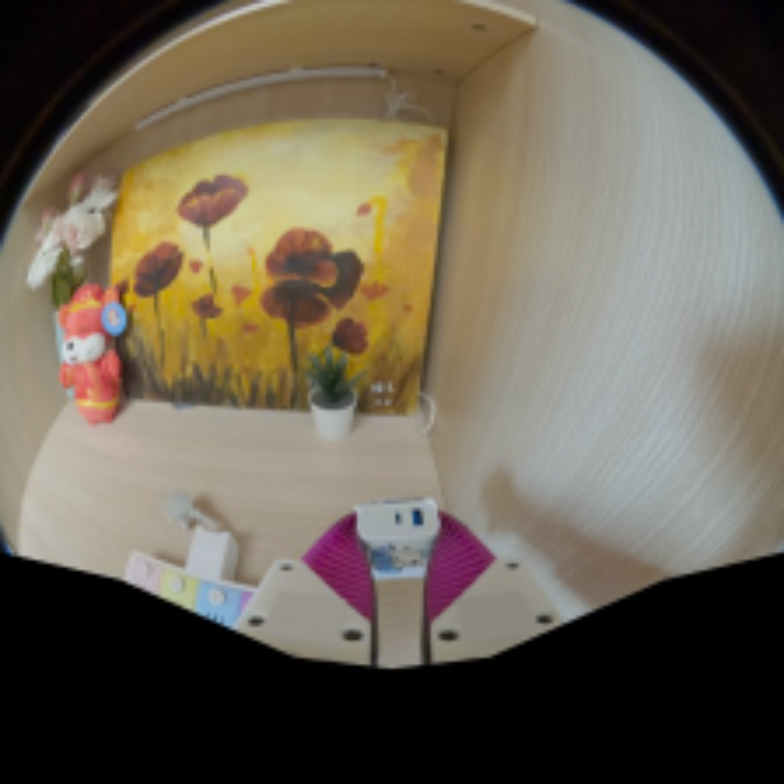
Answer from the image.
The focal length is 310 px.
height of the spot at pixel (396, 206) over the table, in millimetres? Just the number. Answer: 292
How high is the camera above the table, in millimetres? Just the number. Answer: 305
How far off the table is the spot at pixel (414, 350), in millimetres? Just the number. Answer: 105
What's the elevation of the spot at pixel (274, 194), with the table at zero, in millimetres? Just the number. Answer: 308
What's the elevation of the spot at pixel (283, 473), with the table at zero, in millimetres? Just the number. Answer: 0
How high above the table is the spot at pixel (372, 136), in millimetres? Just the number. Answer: 391
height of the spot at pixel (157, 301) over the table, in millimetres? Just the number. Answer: 176
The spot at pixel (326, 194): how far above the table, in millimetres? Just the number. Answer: 304
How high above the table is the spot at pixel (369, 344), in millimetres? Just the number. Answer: 110
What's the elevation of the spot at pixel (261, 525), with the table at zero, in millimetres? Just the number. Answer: 0
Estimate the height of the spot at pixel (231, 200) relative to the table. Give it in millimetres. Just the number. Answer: 307
